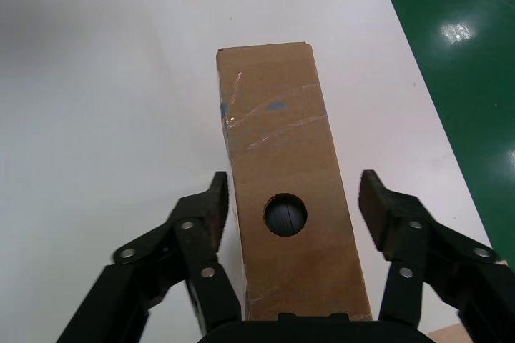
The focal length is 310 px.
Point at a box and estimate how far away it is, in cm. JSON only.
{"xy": [300, 256], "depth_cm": 13.3}
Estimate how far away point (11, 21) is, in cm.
41.1
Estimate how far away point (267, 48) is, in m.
0.159
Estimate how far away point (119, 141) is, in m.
0.375
